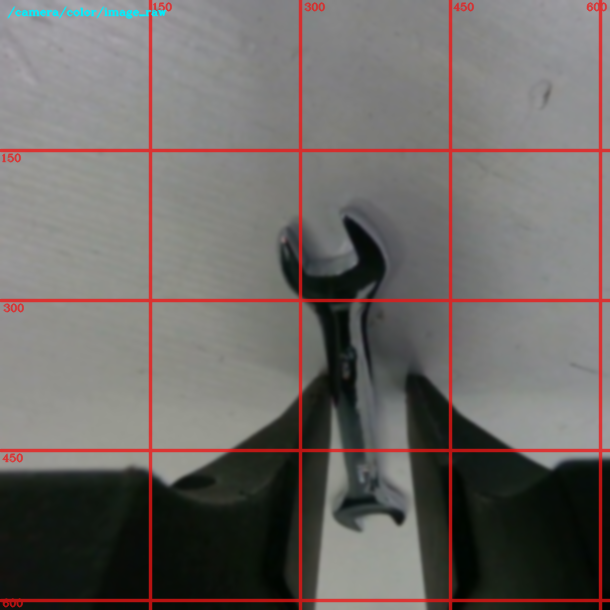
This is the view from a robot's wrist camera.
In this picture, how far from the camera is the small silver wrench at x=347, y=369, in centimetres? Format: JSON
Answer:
{"result_cm": 13.4}
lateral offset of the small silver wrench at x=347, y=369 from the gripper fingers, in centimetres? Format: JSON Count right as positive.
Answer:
{"right_cm": -0.5}
